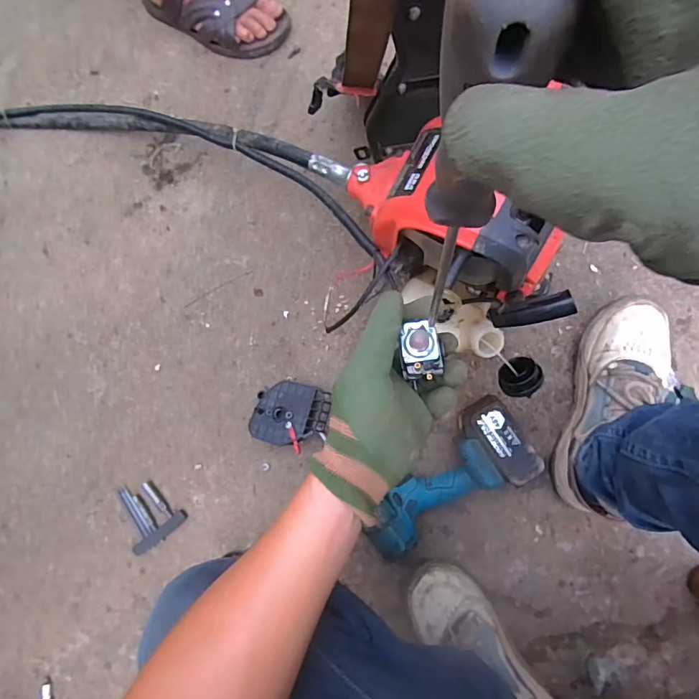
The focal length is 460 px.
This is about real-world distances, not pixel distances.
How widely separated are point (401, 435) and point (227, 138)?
0.49 metres

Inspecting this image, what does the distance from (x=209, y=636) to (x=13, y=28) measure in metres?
0.99

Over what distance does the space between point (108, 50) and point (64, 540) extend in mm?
795

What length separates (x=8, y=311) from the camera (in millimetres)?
719

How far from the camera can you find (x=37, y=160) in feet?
2.45

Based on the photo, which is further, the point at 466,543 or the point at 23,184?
the point at 23,184

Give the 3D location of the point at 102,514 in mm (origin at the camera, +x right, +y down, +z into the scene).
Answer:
(-371, 249, 687)

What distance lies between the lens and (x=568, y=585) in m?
0.62

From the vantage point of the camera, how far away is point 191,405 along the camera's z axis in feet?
2.26

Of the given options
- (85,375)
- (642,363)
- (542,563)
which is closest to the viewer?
(642,363)

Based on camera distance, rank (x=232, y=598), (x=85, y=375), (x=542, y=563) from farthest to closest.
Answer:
1. (x=85, y=375)
2. (x=542, y=563)
3. (x=232, y=598)

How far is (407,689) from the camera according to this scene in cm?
38.0

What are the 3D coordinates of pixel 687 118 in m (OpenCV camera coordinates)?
(0.063, -0.043, 0.084)

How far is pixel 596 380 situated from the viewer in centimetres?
57.0

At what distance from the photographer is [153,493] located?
2.223 feet

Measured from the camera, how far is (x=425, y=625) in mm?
595

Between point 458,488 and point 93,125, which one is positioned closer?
point 458,488

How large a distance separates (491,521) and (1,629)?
0.74 meters

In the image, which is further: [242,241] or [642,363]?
[242,241]

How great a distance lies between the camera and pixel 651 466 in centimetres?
39.5

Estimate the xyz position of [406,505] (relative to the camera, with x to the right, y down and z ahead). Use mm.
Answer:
(75, 206, 604)

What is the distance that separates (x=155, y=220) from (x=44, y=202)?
0.604 ft

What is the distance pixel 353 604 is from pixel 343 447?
0.18m
